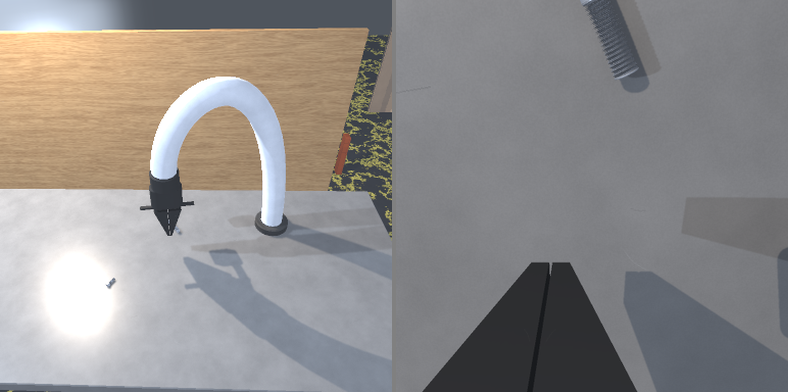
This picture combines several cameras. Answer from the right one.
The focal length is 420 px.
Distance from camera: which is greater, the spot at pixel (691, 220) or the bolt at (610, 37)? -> The spot at pixel (691, 220).
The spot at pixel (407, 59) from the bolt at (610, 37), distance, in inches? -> Approximately 3.0 in.
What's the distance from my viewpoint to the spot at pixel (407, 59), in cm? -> Approximately 15.7 cm.
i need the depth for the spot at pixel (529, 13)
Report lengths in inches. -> Approximately 6.0 in.
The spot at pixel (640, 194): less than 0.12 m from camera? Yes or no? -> No.
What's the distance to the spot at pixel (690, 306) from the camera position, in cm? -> Approximately 20.0 cm.
